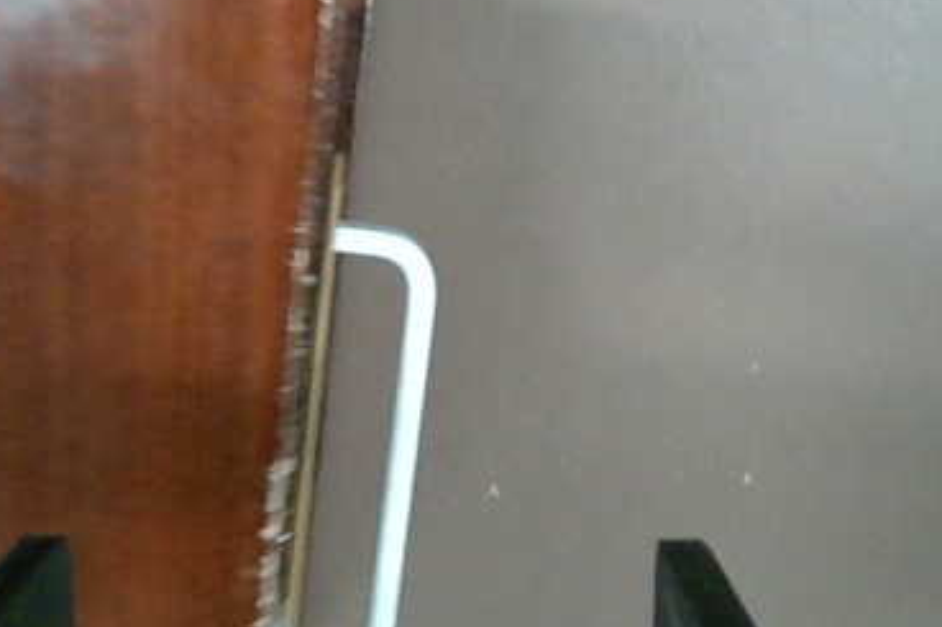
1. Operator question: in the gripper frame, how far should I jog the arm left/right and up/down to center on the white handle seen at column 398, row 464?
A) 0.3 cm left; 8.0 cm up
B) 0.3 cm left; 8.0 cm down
B)
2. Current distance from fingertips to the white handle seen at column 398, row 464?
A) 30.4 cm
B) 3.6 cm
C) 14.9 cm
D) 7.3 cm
A)
